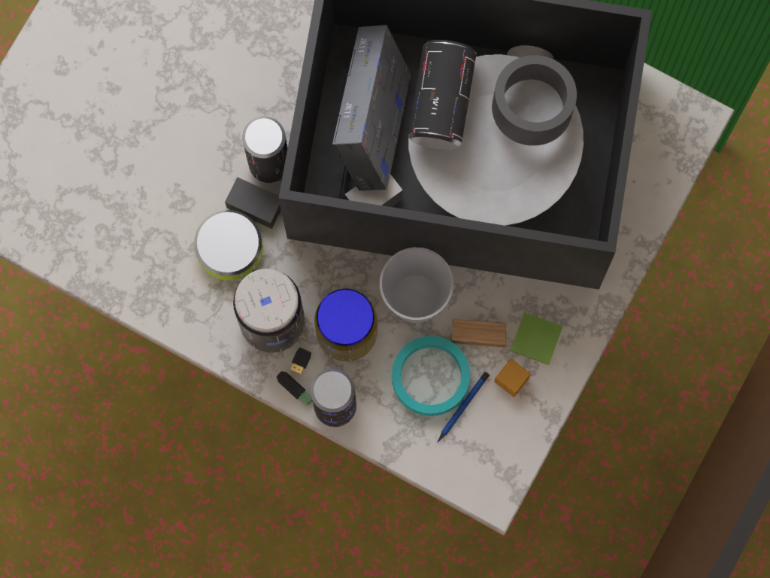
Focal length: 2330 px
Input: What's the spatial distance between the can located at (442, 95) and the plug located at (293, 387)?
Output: ~0.41 metres
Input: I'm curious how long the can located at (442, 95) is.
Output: ~0.13 metres
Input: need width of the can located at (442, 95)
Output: ~0.06 metres
